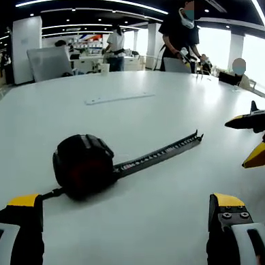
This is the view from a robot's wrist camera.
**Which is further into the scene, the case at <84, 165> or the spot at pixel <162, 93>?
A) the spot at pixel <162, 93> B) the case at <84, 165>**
A)

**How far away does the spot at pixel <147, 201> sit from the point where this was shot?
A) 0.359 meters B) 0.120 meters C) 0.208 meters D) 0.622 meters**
C)

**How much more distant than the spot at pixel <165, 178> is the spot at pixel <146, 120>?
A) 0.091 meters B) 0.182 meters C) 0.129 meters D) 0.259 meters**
B)

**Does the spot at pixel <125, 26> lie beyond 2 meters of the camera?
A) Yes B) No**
A)

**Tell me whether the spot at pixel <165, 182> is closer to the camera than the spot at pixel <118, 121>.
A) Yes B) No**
A)

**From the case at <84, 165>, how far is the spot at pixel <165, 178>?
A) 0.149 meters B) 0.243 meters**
A)

